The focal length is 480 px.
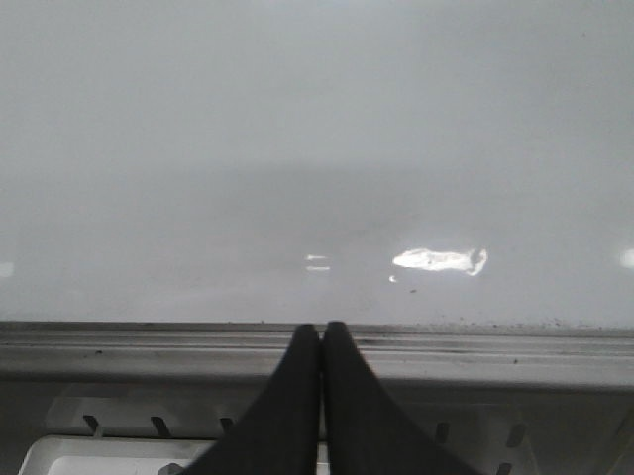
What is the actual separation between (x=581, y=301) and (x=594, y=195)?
0.118 feet

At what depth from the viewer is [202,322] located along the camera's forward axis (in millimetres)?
175

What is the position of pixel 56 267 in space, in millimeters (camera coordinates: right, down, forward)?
(-97, 15, 179)

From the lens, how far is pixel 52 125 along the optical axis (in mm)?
179

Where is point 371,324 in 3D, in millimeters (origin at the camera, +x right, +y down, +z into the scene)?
(18, 34, 170)

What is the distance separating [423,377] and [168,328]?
9.1 centimetres

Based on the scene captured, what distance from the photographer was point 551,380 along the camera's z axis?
16.0 cm

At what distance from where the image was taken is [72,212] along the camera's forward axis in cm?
17.8

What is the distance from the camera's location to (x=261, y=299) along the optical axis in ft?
0.568

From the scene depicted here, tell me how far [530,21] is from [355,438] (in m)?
0.155

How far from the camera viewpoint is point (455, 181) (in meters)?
0.168

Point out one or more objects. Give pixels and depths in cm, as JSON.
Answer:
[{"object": "edge strip", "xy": [495, 347], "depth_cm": 16.5}]

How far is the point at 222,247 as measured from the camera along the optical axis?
0.174 m

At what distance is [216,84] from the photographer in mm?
175

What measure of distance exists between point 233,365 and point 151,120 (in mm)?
93
